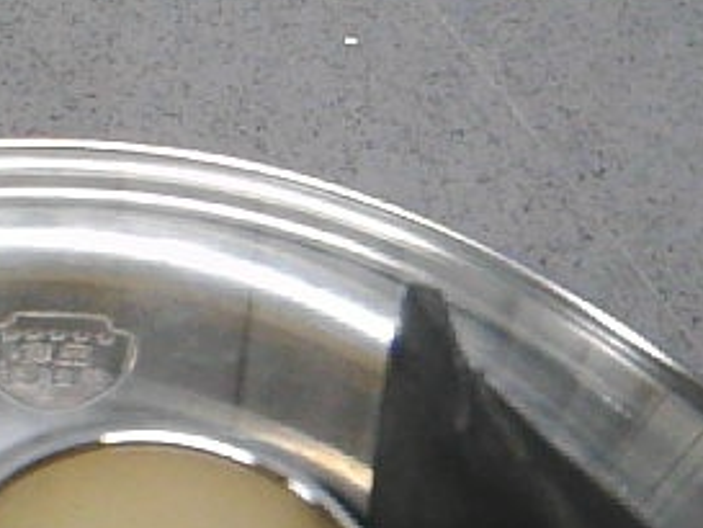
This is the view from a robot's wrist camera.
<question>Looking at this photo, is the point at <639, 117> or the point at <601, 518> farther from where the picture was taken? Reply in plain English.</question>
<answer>Of the point at <639, 117> and the point at <601, 518>, the more distant from the viewpoint is the point at <639, 117>.</answer>
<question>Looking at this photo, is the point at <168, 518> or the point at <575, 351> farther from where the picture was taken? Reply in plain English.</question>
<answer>Of the point at <168, 518> and the point at <575, 351>, the more distant from the viewpoint is the point at <575, 351>.</answer>
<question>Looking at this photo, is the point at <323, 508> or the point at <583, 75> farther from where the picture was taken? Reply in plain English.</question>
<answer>Of the point at <323, 508> and the point at <583, 75>, the more distant from the viewpoint is the point at <583, 75>.</answer>
